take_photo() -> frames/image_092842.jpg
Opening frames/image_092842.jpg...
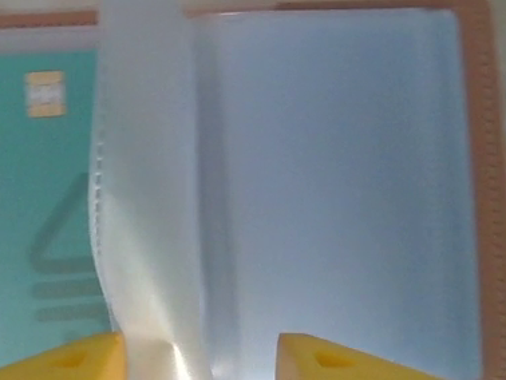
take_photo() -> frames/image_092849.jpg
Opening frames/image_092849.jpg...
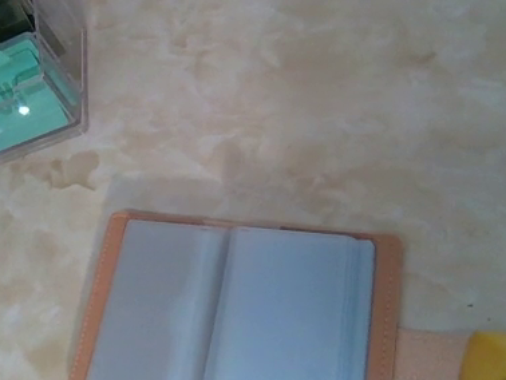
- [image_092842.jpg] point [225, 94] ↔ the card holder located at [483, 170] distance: 7.1 cm
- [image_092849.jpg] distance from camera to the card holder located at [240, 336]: 25.1 cm
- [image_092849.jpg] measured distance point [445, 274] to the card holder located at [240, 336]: 9.6 cm
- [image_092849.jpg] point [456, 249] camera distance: 24.4 cm
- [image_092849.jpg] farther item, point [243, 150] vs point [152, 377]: point [243, 150]
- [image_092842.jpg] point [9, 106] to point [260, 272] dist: 7.2 cm
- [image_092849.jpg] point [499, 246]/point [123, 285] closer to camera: point [499, 246]
